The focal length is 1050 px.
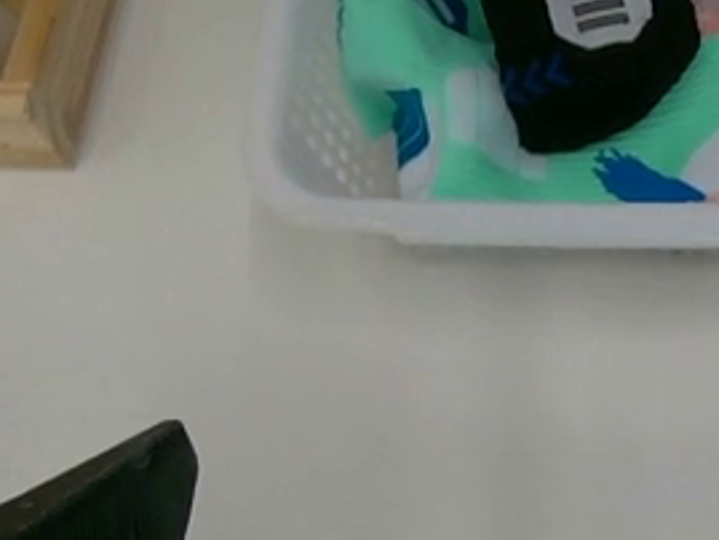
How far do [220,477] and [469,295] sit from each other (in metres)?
0.132

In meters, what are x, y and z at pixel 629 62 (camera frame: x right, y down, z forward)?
(0.107, -0.082, 0.407)

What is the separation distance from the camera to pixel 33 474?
47.4 centimetres

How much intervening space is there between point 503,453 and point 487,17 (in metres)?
0.178

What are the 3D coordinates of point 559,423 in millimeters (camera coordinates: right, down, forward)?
(85, 65, 438)

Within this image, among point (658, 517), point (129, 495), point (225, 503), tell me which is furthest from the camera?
point (225, 503)

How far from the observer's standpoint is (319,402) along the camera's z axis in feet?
1.521

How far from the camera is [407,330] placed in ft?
1.542

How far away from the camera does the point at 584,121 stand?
0.413 m

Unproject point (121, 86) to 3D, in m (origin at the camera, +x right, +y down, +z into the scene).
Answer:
(-0.118, -0.092, 0.558)

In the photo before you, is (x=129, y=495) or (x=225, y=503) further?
(x=225, y=503)

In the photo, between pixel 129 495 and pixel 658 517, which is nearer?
pixel 129 495

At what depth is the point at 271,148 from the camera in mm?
402

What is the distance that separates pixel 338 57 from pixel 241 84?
0.102 meters

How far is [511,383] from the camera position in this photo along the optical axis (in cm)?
45.0

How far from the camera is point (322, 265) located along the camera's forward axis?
0.492 metres

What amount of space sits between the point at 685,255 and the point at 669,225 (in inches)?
4.21

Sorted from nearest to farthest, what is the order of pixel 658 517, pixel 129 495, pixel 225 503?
pixel 129 495 → pixel 658 517 → pixel 225 503

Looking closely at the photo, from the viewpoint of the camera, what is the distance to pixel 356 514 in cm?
43.9

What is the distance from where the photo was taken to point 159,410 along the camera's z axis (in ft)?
1.562

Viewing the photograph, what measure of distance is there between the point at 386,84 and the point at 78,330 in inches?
7.25

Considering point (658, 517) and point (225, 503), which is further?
point (225, 503)

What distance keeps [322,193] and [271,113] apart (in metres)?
0.038
